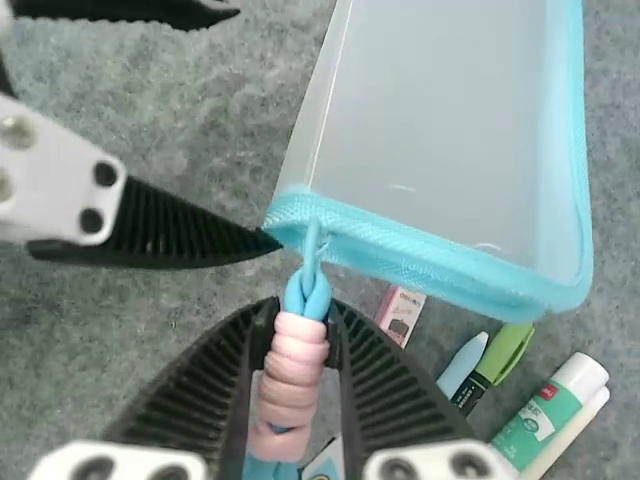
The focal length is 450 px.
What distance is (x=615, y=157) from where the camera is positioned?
0.859 ft

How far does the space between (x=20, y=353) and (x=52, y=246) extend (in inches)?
6.05

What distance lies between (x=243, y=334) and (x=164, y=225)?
3.5 cm

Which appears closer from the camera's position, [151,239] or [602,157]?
[151,239]

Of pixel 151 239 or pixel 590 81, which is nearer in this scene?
pixel 151 239

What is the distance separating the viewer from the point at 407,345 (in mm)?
240

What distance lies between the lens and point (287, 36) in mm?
240

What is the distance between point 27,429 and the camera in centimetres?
21.3

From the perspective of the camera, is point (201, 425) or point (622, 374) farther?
point (622, 374)

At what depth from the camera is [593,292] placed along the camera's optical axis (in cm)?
25.5

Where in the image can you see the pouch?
[450,131]

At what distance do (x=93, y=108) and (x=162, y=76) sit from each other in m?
0.037

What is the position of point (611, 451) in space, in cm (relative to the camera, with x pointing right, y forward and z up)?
(16.5, 25.0, -12.0)

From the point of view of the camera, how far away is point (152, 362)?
0.221 metres

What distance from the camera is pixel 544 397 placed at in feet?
0.775

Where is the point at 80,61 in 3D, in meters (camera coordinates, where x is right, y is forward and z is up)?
(-0.115, 0.225, 0.085)

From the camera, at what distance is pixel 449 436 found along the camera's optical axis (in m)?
0.082

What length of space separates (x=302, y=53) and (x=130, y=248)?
6.64 inches
